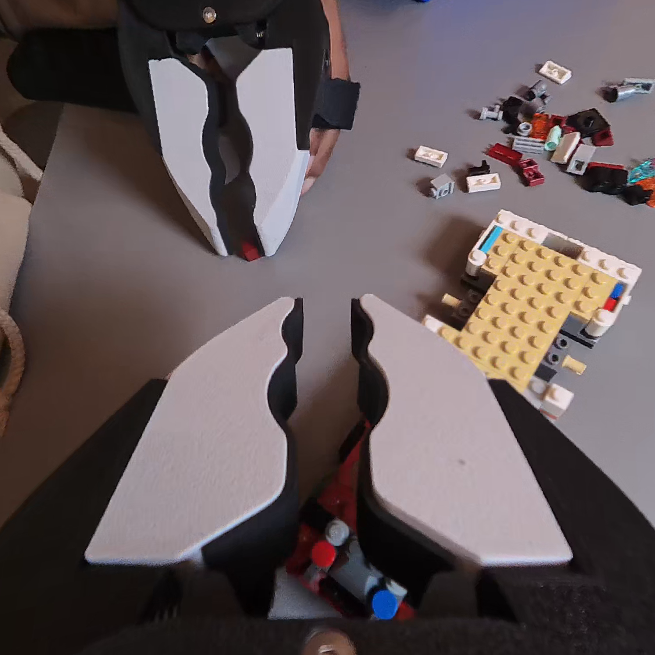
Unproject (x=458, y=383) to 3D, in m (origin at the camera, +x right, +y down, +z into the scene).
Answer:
(0.026, 0.011, 0.094)

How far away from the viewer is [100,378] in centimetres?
22.9

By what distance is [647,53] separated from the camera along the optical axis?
0.915 ft

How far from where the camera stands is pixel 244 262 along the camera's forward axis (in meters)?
0.249

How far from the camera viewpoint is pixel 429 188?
25.4cm

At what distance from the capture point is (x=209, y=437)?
8.2 centimetres

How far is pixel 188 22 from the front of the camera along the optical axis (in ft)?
0.652

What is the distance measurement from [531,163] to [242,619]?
0.855 ft

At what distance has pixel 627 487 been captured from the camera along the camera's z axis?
178mm

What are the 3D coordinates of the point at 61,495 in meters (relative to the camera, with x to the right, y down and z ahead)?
(-0.041, 0.026, 0.071)

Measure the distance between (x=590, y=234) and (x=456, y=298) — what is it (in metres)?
0.074

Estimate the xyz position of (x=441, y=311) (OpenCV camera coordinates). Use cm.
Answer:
(5.4, -0.8, 22.2)

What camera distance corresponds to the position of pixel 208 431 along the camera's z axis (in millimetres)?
83

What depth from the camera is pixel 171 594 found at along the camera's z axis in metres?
0.062
